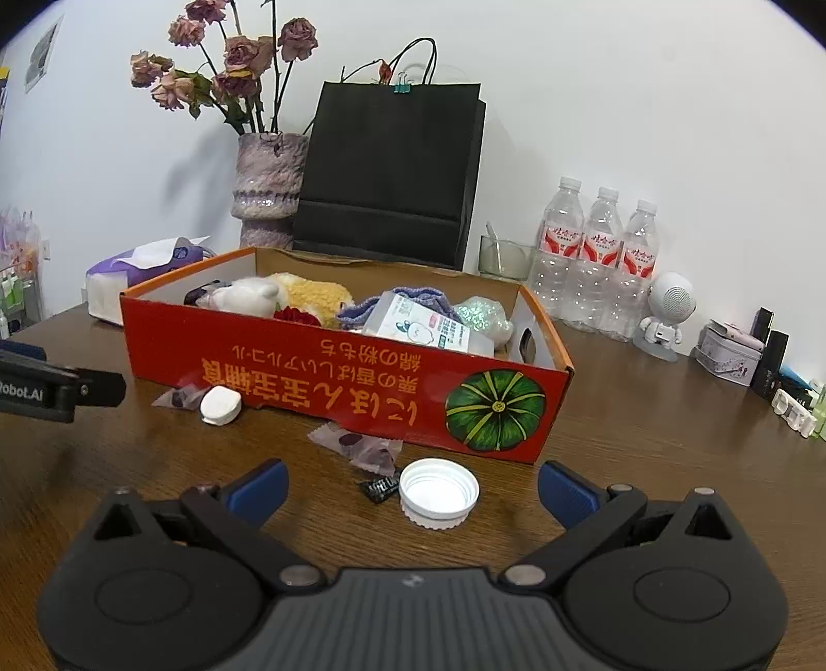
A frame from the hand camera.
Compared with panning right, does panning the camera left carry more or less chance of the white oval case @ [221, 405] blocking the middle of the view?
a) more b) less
a
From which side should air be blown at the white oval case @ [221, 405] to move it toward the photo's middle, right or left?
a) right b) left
b
